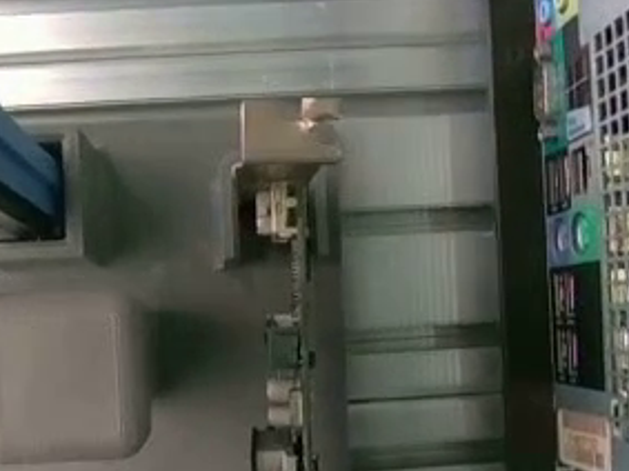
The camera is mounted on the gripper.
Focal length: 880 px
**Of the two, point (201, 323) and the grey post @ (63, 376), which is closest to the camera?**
The grey post @ (63, 376)

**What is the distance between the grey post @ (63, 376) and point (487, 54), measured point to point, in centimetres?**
19.9 cm

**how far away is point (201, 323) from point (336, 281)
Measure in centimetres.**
4.7 cm

